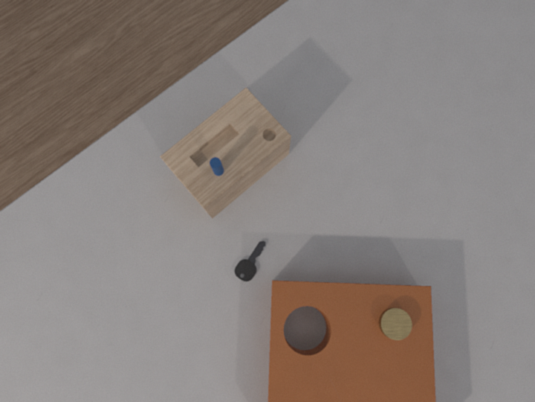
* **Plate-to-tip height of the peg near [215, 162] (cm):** 2.5
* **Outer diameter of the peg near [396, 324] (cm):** 2.6
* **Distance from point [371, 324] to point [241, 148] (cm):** 19.2
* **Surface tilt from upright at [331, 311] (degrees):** 90
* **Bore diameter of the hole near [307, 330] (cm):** 4.1
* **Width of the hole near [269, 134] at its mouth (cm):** 1.2
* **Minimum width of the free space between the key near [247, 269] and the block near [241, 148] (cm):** 4.8
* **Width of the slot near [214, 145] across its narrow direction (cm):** 1.3
